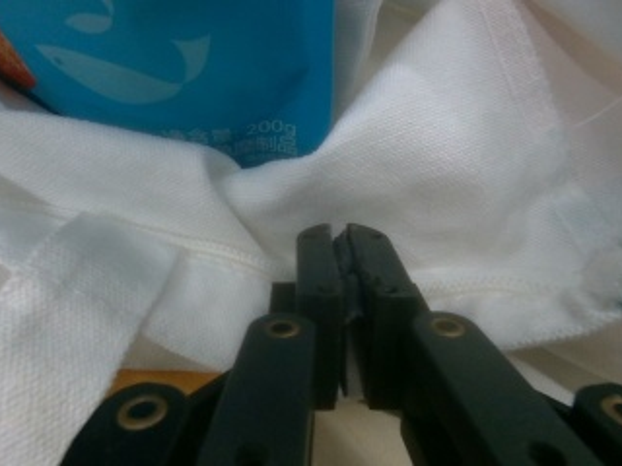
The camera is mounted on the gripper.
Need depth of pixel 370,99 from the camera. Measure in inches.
approx. 4.1 in
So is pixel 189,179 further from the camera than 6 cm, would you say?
yes
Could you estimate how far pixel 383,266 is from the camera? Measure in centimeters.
approx. 8.3 cm
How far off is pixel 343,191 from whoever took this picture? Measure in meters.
approx. 0.106 m
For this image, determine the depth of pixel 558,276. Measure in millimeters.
approx. 110 mm
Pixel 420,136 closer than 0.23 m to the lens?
yes
